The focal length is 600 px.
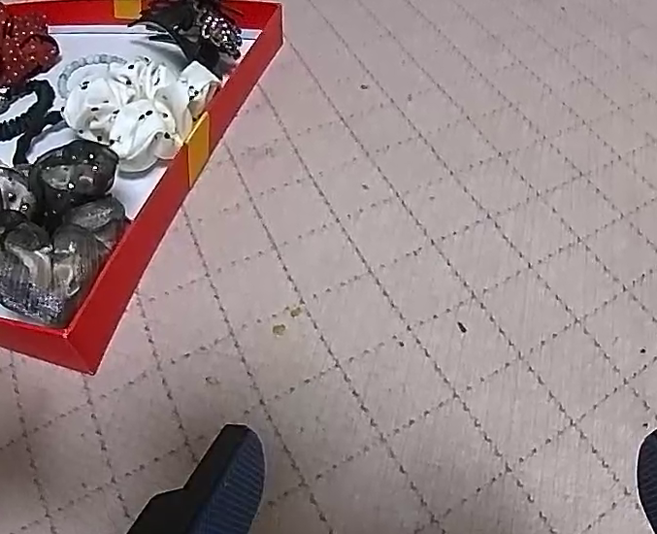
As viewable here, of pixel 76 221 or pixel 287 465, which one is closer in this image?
pixel 287 465

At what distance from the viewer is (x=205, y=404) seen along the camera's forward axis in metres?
0.23

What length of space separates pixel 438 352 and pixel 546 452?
60 mm

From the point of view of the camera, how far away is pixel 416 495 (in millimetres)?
197

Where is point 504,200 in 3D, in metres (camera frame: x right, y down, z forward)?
(0.088, -0.034, 0.292)

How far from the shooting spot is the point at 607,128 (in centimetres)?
32.8

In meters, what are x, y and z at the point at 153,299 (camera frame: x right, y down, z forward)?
(-0.079, 0.014, 0.259)

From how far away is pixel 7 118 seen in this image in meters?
0.35

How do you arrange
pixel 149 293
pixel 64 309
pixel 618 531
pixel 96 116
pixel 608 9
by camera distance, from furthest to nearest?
1. pixel 608 9
2. pixel 96 116
3. pixel 149 293
4. pixel 64 309
5. pixel 618 531

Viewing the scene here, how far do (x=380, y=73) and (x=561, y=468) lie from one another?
0.867ft

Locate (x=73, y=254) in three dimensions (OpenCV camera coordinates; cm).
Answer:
(-10.3, -0.5, 22.4)

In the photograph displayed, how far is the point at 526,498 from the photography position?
0.19 metres

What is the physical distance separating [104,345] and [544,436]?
18.2 centimetres

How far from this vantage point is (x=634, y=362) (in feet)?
0.74

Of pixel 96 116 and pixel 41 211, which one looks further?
pixel 96 116

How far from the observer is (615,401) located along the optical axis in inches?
8.46

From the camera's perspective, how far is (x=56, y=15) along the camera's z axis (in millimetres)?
411

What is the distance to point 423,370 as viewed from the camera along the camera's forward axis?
0.23 m

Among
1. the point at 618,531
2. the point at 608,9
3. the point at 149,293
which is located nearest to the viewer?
the point at 618,531

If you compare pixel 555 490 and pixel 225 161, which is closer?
pixel 555 490

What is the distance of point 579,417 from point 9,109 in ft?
1.26

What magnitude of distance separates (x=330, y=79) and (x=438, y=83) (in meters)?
0.07

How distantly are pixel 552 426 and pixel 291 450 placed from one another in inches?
3.90
